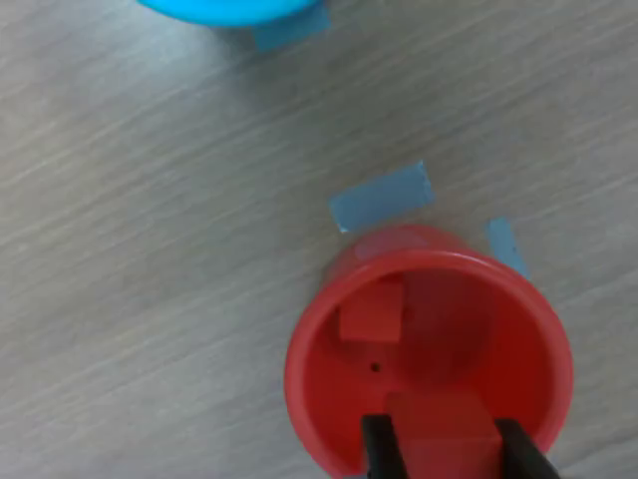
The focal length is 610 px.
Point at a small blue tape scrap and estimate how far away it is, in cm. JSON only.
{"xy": [395, 194], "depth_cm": 26.2}
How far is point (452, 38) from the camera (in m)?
0.25
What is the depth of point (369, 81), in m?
0.25
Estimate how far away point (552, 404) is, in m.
0.21
